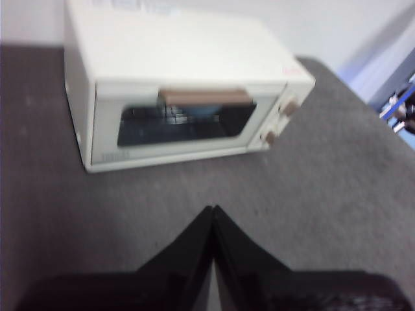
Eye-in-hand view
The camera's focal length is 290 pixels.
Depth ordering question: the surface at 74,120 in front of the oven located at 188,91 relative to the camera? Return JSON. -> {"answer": false}
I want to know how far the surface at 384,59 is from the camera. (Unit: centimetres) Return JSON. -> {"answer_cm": 138.7}
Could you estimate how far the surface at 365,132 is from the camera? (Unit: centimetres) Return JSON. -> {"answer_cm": 86.1}
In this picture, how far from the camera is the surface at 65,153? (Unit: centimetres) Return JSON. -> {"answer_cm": 49.0}
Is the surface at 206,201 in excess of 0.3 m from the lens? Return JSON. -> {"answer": true}
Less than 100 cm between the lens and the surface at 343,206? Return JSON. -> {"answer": true}
